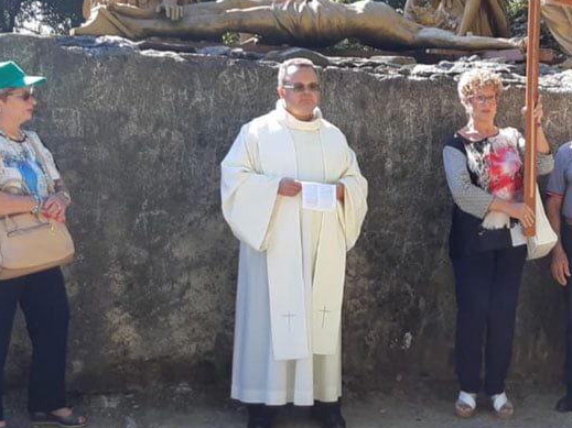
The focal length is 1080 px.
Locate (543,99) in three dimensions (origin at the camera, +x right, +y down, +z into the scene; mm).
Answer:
(1404, -627, 5780)

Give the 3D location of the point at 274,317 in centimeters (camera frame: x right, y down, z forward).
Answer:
(-4, 45, 474)

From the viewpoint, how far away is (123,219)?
17.3 ft

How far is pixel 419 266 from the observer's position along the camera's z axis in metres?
5.66

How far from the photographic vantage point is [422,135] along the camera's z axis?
562cm

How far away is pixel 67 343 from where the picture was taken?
16.9 ft

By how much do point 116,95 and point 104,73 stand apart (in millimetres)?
116

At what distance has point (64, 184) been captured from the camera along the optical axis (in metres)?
5.05

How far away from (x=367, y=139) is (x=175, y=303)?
1.27 metres

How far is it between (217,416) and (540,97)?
2.39m

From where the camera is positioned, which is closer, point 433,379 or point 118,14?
point 433,379

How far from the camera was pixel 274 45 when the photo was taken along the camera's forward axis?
7.34 metres

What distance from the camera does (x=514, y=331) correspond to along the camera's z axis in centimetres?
546

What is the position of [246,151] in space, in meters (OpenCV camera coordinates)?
(-0.17, -0.28, 4.85)

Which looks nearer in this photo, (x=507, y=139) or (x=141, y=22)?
(x=507, y=139)

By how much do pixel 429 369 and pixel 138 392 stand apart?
1502 millimetres

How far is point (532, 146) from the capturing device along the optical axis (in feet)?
16.5

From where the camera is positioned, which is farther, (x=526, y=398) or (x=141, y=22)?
(x=141, y=22)

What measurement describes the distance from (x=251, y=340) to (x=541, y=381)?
1.86 metres

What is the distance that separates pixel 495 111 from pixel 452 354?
4.38ft

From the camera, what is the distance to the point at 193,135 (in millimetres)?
5366
